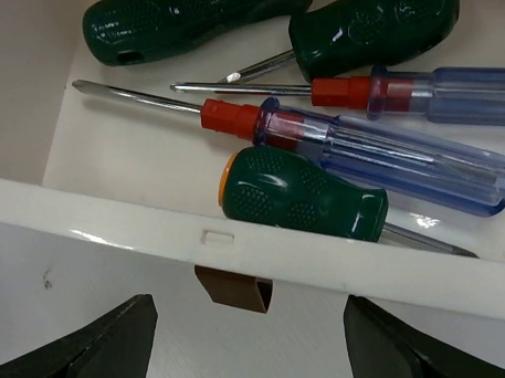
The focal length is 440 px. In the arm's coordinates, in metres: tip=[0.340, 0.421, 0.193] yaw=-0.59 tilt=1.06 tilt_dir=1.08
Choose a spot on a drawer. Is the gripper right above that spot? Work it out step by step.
Drawer: at (1, 143)
Where the gripper would land: (295, 319)
Offset right in the picture ≈ -0.105 m
Offset up in the picture ≈ 0.068 m
Picture right, in the arm's axes = (cos(yaw), sin(yaw)) = (cos(-0.59), sin(-0.59)) = (0.831, -0.556)
Picture up, in the arm's axes = (-sin(yaw), cos(yaw)) = (0.556, 0.831)
Move = offset right * picture right + offset up * picture up = -0.105 * (0.831, -0.556) + 0.068 * (0.556, 0.831) = (-0.049, 0.115) m
Target = tip + move = (0.340, 0.421) + (-0.049, 0.115) = (0.291, 0.536) m
Length of the move = sqrt((-0.049)^2 + 0.115^2) = 0.125 m
Lined up (within 0.02 m)? 0.125 >= 0.02, so no
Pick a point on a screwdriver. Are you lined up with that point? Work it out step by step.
Screwdriver: at (463, 178)
Where the gripper would land: (295, 319)
Offset right in the picture ≈ 0.076 m
Offset up in the picture ≈ 0.045 m
Picture right, in the arm's axes = (cos(yaw), sin(yaw)) = (cos(-0.59), sin(-0.59)) = (0.831, -0.556)
Picture up, in the arm's axes = (-sin(yaw), cos(yaw)) = (0.556, 0.831)
Move = offset right * picture right + offset up * picture up = 0.076 * (0.831, -0.556) + 0.045 * (0.556, 0.831) = (0.088, -0.005) m
Target = tip + move = (0.340, 0.421) + (0.088, -0.005) = (0.428, 0.416) m
Length of the move = sqrt(0.088^2 + (-0.005)^2) = 0.088 m
Lined up (within 0.02 m)? 0.088 >= 0.02, so no
